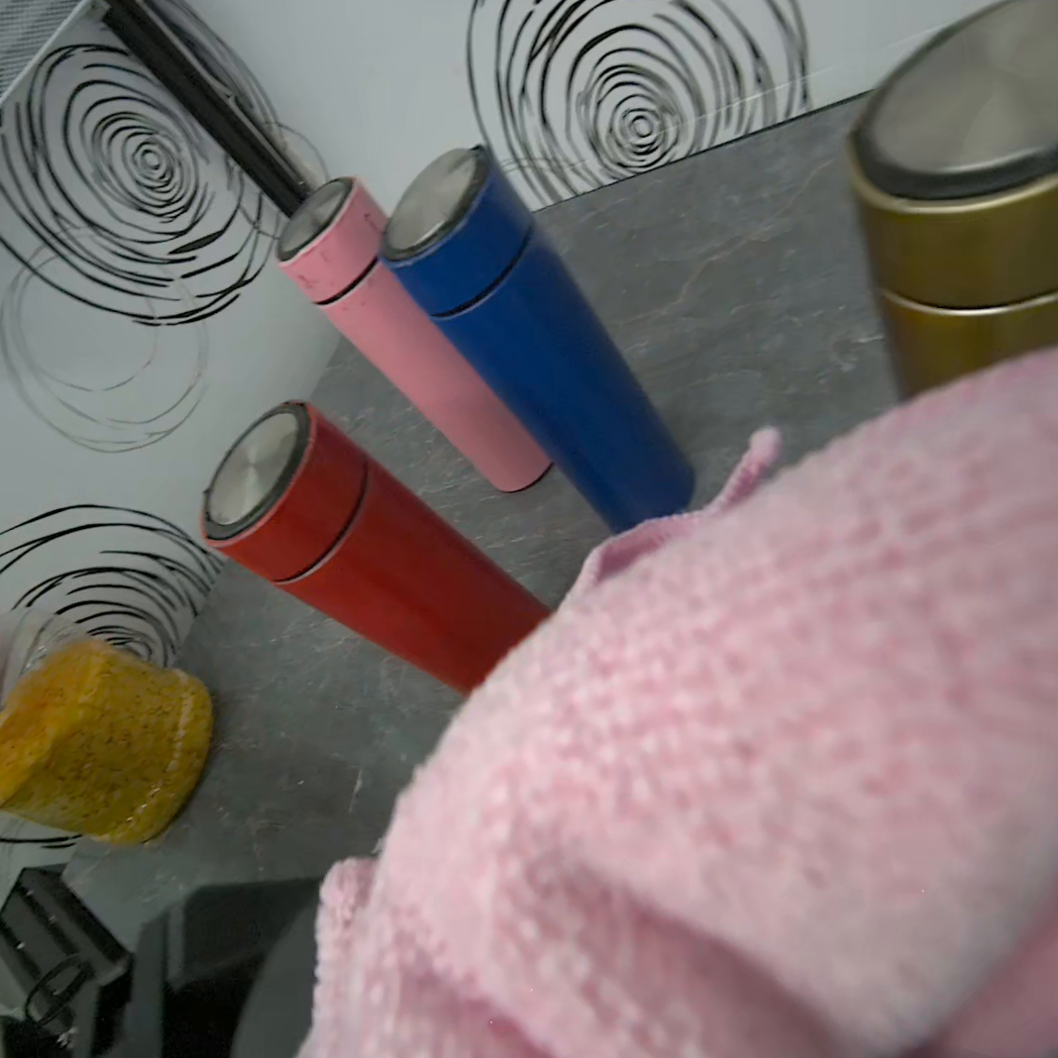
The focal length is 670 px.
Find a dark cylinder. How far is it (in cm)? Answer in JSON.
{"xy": [473, 258], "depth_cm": 27.1}
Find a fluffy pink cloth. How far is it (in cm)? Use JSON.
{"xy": [876, 770], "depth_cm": 4.5}
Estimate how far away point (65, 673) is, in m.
0.512
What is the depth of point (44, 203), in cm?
64.3
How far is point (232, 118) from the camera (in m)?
0.757
